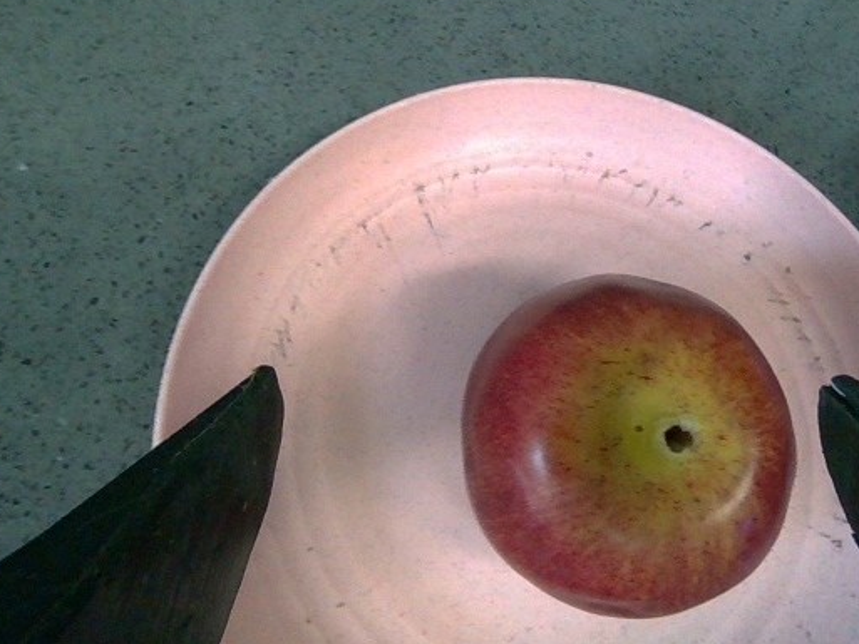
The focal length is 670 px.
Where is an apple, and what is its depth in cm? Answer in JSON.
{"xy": [625, 442], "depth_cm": 13.3}
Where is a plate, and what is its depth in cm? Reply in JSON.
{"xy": [385, 263], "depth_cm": 22.3}
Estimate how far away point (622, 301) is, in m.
0.148
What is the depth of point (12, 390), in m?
0.196
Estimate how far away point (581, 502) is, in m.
0.129
